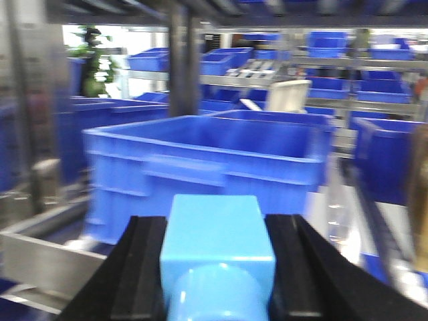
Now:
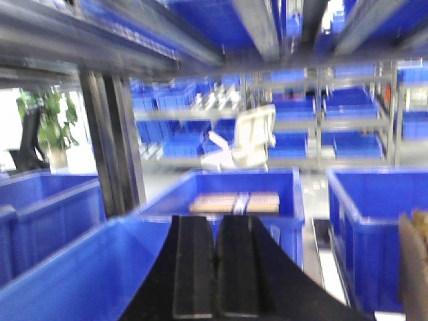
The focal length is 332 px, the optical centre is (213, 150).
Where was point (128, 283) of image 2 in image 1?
hidden
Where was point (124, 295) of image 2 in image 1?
hidden
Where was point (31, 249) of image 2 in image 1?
hidden
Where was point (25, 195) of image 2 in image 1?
hidden
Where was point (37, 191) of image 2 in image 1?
hidden
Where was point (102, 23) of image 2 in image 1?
out of view
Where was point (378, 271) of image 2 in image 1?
[387, 170]
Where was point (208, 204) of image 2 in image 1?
hidden
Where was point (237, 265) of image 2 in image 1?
on the gripper
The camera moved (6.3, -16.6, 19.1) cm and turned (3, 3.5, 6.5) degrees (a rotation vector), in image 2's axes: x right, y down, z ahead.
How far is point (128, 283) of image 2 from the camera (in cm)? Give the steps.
In image 1: hidden, so can't triangulate
Depth ≈ 64.7 cm
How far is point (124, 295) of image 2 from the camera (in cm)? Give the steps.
In image 1: hidden, so can't triangulate
Depth ≈ 64.6 cm
